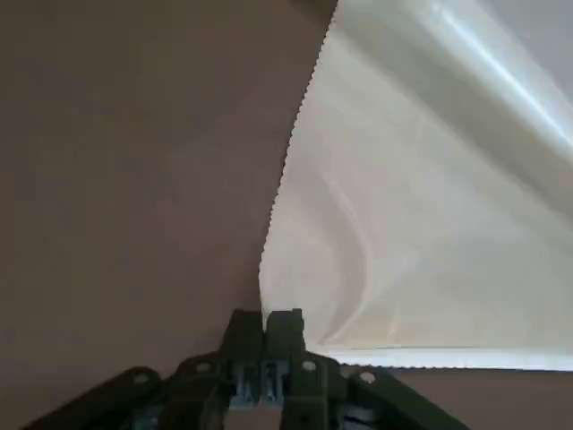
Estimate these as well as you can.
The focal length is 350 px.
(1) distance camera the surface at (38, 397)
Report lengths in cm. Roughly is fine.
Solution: About 18 centimetres.
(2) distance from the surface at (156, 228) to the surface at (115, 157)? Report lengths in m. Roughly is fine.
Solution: About 0.05 metres.
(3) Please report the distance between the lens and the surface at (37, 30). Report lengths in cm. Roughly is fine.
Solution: About 21 centimetres.
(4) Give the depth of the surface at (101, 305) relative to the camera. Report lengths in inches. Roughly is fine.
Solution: About 8 inches.
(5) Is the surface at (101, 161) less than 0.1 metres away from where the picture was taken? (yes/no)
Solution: No.
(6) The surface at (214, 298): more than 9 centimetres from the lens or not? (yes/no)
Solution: Yes.
